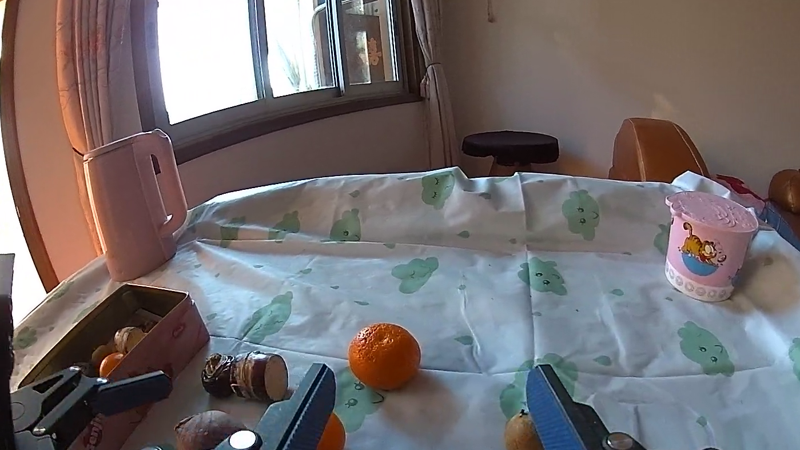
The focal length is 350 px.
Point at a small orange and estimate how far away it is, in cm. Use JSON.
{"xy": [385, 354], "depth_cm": 21.1}
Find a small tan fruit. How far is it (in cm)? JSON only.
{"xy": [521, 439], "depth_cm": 16.2}
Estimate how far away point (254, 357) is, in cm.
21.0
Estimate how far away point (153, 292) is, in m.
0.28
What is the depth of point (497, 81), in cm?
216.2
